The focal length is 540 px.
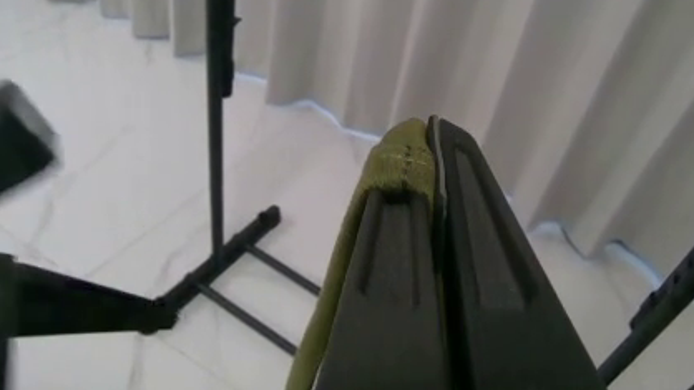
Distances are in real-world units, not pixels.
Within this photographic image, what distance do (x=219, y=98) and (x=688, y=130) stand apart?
94.5cm

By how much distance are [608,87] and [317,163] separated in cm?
75.8

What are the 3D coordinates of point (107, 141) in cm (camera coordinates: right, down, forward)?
(-62.1, -14.0, 142.4)

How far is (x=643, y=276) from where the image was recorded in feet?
4.397

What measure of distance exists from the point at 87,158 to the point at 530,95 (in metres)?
1.105

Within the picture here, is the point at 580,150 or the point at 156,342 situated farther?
the point at 580,150

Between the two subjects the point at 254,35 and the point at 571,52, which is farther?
the point at 254,35

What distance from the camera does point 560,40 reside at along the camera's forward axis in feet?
3.737

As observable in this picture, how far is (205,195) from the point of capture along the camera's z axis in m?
1.347

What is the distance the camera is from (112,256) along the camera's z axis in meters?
1.185

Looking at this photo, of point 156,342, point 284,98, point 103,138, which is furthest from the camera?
point 284,98

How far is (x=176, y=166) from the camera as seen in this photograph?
4.587ft

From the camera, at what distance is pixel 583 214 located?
1.317 meters

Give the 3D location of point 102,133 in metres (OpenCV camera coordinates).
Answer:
(-0.645, -0.164, 1.447)

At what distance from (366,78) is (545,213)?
594 millimetres

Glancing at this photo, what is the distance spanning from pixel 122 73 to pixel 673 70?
1475 mm

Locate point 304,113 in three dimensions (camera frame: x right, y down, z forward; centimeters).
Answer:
(-12.6, -24.7, 162.5)

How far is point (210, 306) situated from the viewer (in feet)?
3.710

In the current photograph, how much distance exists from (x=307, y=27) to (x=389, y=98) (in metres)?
0.302

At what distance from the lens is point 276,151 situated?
1494 mm

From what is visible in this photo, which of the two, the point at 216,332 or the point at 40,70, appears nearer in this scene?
the point at 216,332

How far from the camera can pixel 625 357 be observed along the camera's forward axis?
27.88 inches

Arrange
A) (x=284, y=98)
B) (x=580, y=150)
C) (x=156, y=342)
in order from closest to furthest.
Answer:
(x=156, y=342)
(x=580, y=150)
(x=284, y=98)
